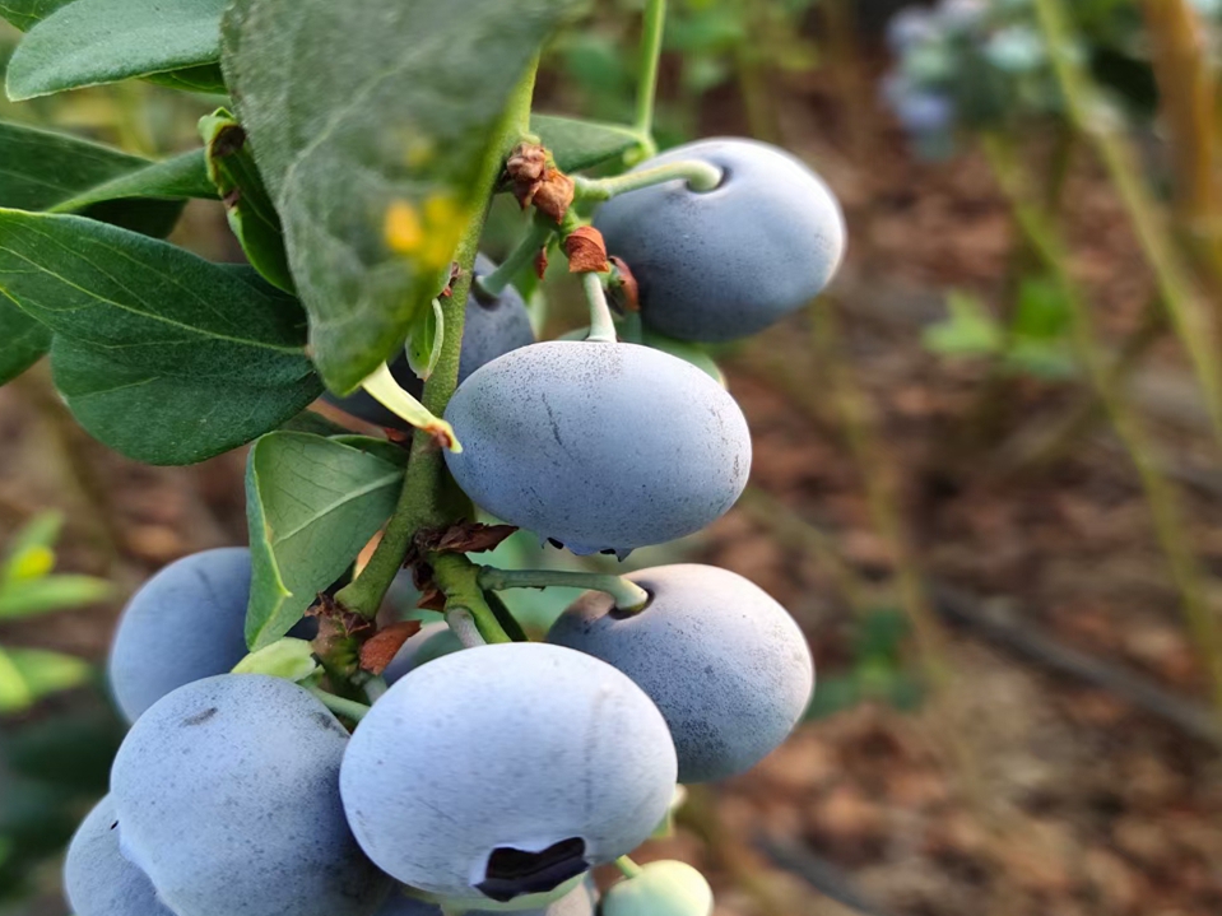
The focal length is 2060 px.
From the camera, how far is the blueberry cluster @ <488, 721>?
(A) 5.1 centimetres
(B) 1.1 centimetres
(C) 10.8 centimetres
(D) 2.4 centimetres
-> (C)
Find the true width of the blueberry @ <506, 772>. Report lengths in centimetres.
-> 1.8 centimetres
